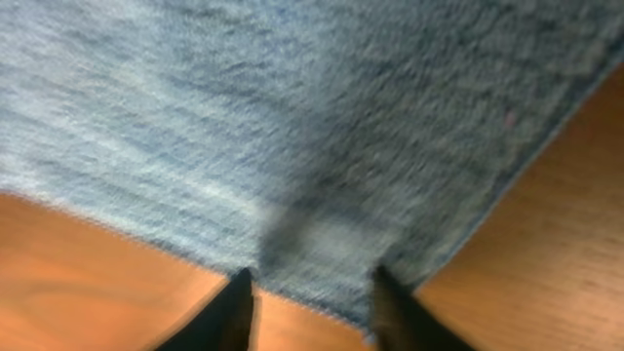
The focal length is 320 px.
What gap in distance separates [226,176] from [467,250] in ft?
0.237

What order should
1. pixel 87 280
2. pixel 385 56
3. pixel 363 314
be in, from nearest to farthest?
pixel 385 56 → pixel 363 314 → pixel 87 280

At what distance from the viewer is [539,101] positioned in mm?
66

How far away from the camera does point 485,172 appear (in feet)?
0.251

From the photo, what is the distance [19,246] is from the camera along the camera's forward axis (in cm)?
13.4

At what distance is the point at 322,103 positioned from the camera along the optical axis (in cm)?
7.5

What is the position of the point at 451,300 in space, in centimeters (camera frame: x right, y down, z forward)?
(4.6, 4.1, 10.1)

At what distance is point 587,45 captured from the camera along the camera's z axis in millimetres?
59

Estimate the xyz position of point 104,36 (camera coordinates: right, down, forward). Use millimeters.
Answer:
(-50, -34, 77)

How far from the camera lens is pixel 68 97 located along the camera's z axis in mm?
89

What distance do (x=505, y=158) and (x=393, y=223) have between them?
0.033m

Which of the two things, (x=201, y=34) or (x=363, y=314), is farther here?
(x=363, y=314)

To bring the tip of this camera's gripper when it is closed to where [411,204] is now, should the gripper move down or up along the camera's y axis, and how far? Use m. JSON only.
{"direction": "up", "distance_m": 0.027}

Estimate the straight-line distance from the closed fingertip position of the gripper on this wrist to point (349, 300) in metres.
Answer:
0.023

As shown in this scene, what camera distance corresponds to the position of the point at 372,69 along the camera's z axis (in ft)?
0.227

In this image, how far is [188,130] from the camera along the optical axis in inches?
3.41

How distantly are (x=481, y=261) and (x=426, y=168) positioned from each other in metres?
0.035

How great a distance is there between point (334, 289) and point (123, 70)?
9.1 cm

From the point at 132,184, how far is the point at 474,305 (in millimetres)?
116

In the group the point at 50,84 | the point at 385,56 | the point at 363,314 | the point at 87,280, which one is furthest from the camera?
the point at 87,280

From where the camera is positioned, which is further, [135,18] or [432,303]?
[432,303]

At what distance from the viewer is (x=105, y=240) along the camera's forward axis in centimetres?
12.0

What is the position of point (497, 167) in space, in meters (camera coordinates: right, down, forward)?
(0.045, -0.002, 0.075)

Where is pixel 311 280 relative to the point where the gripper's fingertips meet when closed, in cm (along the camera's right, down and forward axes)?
(0.1, 0.2, 1.4)

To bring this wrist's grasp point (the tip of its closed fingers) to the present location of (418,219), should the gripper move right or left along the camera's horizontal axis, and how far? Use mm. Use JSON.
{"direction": "right", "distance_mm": 30}

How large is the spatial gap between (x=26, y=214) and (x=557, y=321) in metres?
0.190

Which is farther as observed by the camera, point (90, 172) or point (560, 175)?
point (90, 172)
